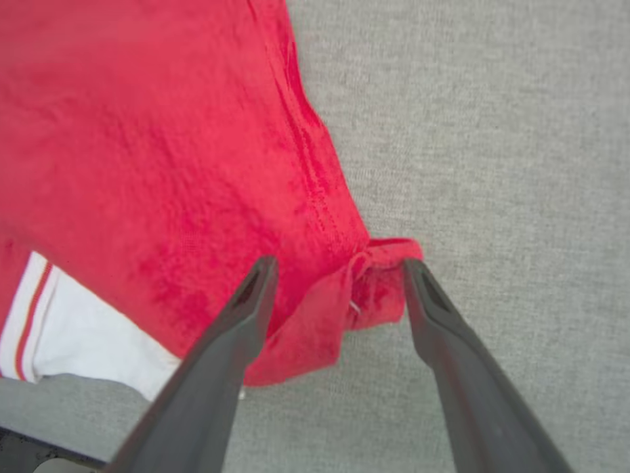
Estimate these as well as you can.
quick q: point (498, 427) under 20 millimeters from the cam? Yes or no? No.
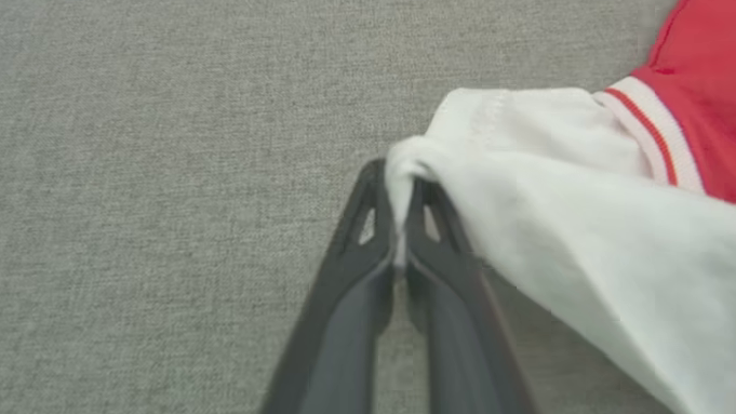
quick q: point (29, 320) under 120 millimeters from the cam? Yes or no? No.
